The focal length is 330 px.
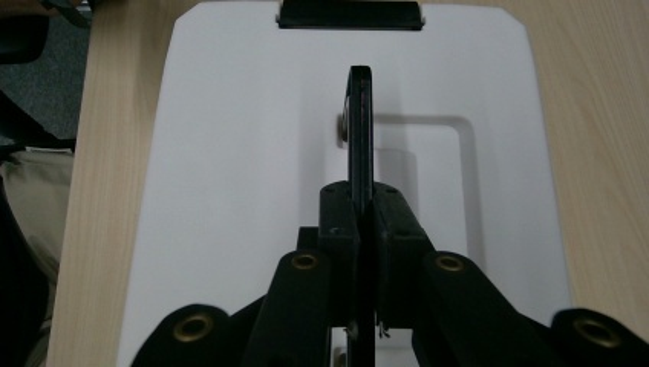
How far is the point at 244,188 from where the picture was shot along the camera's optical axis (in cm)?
12.7

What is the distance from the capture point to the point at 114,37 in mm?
343

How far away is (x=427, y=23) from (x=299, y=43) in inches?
2.53

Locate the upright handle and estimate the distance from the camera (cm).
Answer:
[360, 115], 9.8 cm

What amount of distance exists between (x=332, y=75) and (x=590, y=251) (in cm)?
28.8

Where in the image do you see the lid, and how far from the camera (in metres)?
(230, 153), 0.134 metres

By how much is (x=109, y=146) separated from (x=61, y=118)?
38.05 inches

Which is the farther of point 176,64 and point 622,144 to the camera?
point 622,144

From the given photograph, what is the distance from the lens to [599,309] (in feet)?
0.905

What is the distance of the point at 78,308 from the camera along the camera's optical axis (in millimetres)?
273

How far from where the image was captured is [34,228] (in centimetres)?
35.7

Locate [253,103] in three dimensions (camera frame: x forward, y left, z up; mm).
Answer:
(143, 30, 35)

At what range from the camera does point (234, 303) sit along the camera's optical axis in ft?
0.366

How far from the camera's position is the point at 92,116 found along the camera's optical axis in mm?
319

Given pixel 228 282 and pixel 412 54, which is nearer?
pixel 228 282

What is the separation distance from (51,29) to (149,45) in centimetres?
112.7

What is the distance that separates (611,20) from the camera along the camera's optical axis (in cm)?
35.0

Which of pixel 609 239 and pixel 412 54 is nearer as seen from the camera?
pixel 412 54

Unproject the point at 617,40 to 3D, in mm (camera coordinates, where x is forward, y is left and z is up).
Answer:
(343, -304, 148)
